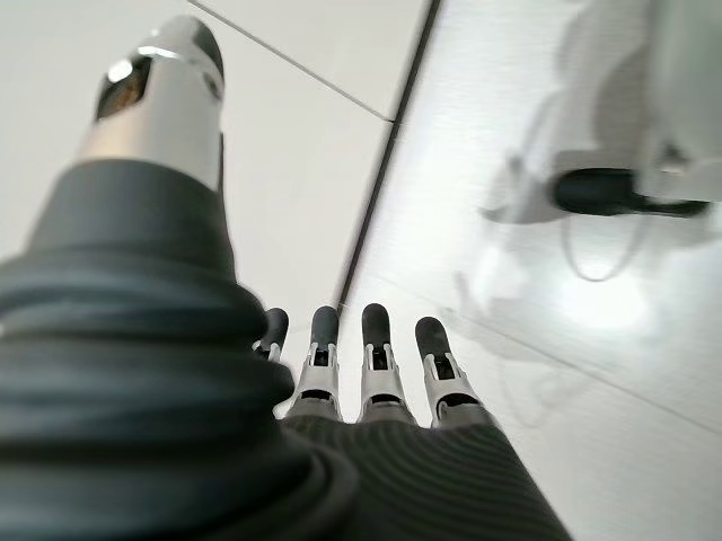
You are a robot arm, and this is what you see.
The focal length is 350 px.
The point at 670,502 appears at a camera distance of 0.524 metres.
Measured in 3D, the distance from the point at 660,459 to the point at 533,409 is 0.166 metres.
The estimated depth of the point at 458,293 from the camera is 0.676 metres.
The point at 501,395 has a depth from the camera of 0.647 metres.
